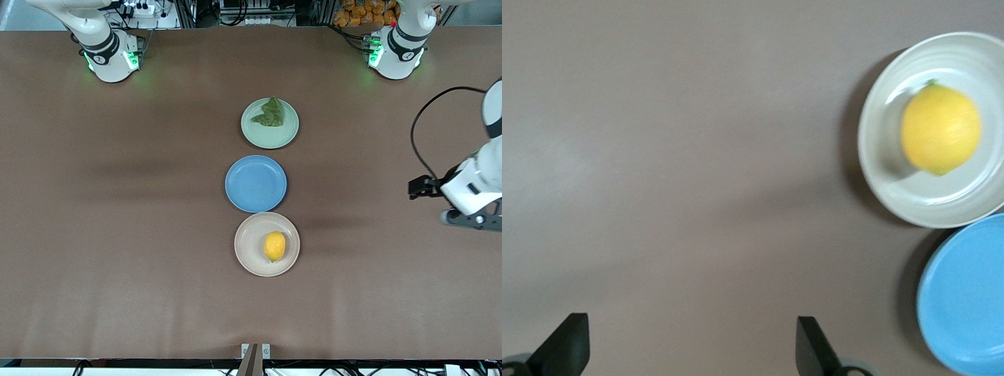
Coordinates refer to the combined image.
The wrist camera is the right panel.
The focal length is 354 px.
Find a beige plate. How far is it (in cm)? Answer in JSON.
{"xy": [876, 150], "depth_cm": 37.0}
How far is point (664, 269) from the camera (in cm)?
38.6
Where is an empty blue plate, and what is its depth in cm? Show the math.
Location: (968, 305)
Edge pixels: (959, 229), (959, 373)
Apparent size = 373 - 229 = 144 px
Real size: about 17.1 cm
Distance from the camera = focal length * real size / apparent size = 354 * 17.1 / 144 = 42.0 cm
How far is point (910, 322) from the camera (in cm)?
41.6
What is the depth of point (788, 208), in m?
0.385
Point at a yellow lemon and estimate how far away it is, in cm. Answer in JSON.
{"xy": [940, 130], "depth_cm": 31.8}
